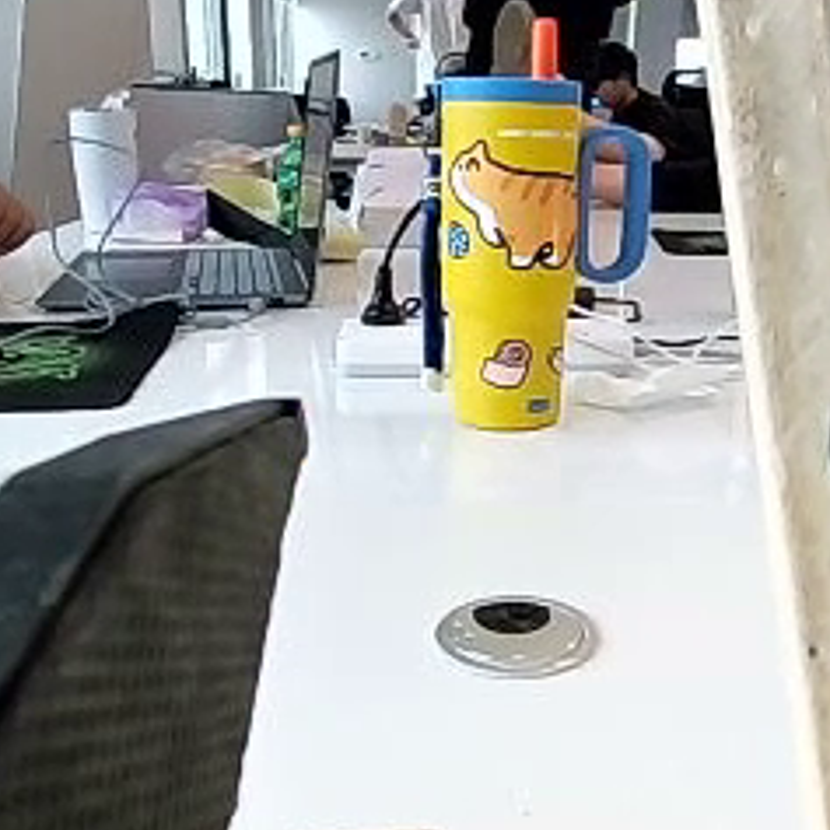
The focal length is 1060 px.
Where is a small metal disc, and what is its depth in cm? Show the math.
Location: (506, 635)
Endpoints: (436, 637), (593, 637)
Apparent size = 593 - 436 = 157 px
Real size: about 5.6 cm
Depth = focal length * real size / apparent size = 1060 * 5.6 / 157 = 37.8 cm
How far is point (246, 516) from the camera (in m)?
0.087
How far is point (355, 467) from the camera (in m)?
0.557
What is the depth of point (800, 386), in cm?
15.9
